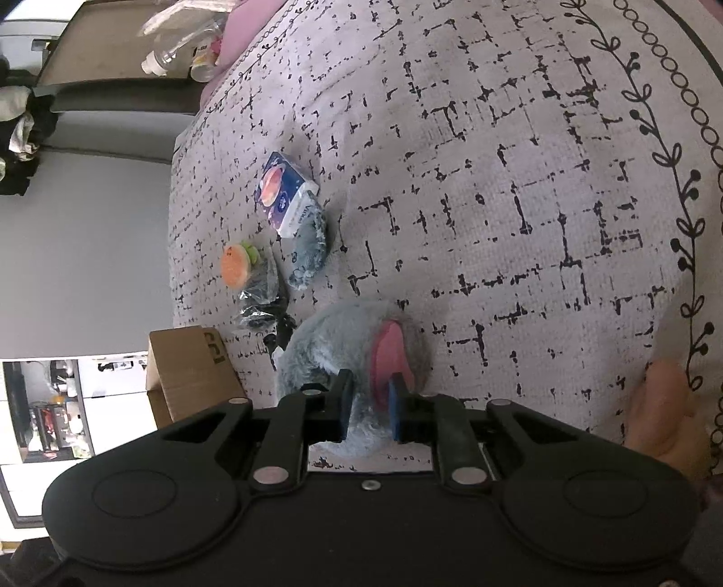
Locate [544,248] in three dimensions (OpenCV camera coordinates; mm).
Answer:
(85, -25, 149)

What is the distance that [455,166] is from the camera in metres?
0.176

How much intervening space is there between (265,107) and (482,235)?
0.305 metres

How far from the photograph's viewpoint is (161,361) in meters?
0.336

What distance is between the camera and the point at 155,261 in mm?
1318

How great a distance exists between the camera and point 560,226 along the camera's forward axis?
14.2 centimetres

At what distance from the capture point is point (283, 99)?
12.07 inches

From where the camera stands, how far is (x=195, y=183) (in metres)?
0.459

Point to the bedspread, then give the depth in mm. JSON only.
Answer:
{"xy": [519, 189], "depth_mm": 155}

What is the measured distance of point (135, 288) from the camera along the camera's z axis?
48.56 inches

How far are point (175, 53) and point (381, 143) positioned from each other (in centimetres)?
65.1

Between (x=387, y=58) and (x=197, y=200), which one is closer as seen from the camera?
(x=387, y=58)

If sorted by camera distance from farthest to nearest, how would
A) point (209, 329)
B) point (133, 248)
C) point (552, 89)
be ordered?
point (133, 248), point (209, 329), point (552, 89)

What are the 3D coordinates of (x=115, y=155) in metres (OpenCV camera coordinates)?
(-1.223, -0.683, 1.153)

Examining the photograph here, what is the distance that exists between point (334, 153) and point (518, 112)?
0.143 meters

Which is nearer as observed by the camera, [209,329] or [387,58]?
[387,58]

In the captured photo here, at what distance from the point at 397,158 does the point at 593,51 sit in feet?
0.469

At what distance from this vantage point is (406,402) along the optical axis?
3.86 inches
